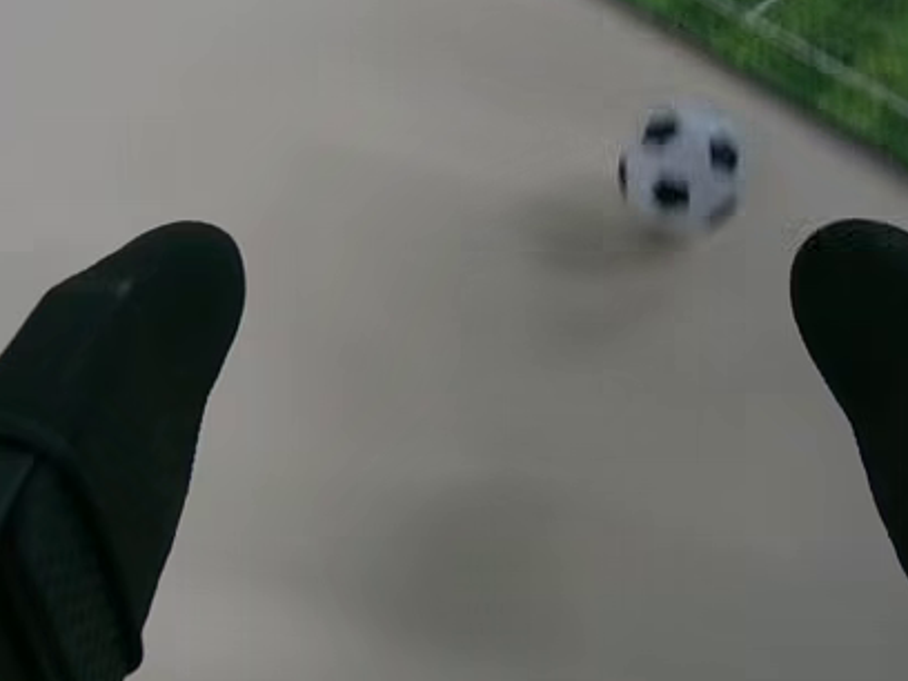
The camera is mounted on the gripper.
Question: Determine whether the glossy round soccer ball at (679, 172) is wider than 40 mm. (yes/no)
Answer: no

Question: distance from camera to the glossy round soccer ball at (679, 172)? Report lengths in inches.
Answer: 6.3

